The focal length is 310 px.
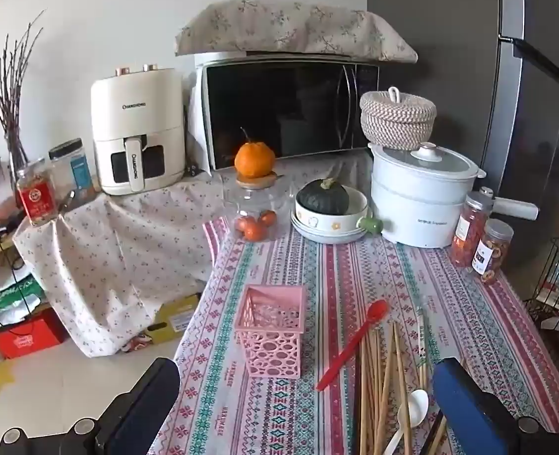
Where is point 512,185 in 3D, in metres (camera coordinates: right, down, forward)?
(0.654, -0.148, 0.681)

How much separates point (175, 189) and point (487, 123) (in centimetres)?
82.4

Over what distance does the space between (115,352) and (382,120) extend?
872 millimetres

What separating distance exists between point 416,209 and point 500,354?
0.313 metres

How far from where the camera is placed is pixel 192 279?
2.693ft

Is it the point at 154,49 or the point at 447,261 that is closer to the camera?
the point at 447,261

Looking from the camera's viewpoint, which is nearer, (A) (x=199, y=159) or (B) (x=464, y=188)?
(B) (x=464, y=188)

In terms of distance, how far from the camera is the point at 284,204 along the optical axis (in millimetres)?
673

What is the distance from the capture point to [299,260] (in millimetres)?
586

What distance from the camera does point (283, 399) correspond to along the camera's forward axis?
335 mm

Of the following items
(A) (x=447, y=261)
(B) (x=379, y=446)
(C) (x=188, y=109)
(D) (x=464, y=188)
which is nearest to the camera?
(B) (x=379, y=446)

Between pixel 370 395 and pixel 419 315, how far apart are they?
0.175m

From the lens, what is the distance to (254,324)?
407 mm

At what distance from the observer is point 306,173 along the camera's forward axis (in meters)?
0.846

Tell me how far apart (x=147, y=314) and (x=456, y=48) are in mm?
1097

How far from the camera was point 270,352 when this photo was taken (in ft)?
1.118

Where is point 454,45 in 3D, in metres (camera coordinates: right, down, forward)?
(0.471, -0.547, 0.652)

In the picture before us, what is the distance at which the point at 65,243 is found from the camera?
0.599 meters

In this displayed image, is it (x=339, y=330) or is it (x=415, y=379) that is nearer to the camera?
(x=415, y=379)

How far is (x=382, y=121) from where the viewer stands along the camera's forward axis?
1.930 ft

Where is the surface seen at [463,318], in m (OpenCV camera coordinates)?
(0.309, 0.146, 0.429)

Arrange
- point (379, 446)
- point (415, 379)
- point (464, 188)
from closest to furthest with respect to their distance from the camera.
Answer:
1. point (379, 446)
2. point (415, 379)
3. point (464, 188)

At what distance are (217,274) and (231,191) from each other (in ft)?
0.939
